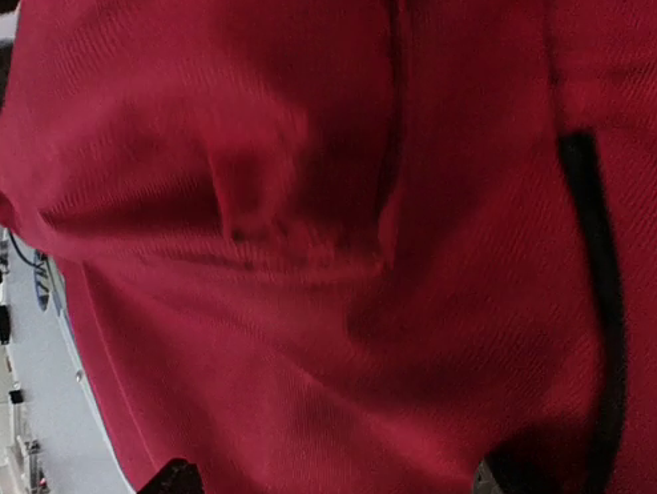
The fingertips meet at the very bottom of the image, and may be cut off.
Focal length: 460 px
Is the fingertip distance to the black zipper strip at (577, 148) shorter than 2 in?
No.
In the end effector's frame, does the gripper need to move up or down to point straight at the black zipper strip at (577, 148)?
To aim directly at the black zipper strip at (577, 148), the end effector must shift, in its own frame, up.
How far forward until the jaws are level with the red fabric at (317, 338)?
The along-axis distance from the fingertips to the red fabric at (317, 338) works out to 0.7 in.
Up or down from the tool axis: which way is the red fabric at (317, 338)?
In the tool frame, pointing straight at the red fabric at (317, 338) requires the gripper to move up.
